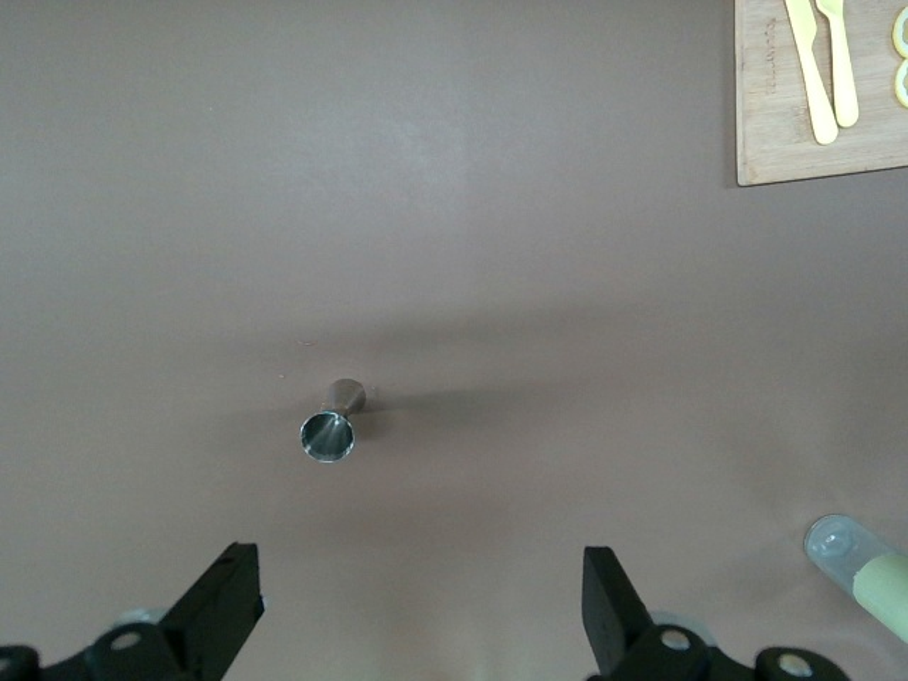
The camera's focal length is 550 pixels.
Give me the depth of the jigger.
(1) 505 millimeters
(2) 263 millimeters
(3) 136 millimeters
1
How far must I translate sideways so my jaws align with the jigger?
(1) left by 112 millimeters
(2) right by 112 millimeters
1
